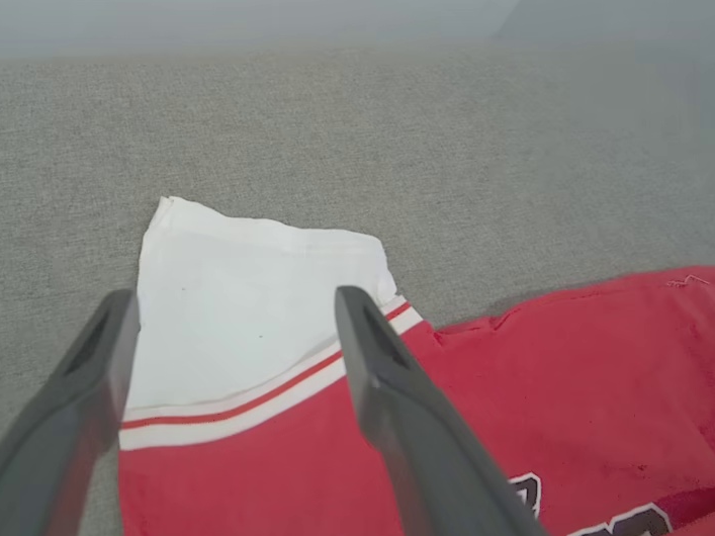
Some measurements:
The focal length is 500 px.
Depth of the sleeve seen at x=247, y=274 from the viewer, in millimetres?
Maybe 275 millimetres.
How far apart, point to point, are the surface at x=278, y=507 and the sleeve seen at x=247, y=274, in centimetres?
About 11.5 centimetres, straight-line.
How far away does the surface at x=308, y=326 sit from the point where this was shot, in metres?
0.277 metres or so.
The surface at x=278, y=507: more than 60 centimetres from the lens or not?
no
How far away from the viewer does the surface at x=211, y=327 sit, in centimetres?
It's about 25.7 centimetres away.
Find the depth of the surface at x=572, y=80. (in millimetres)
Roughly 507 millimetres from the viewpoint.
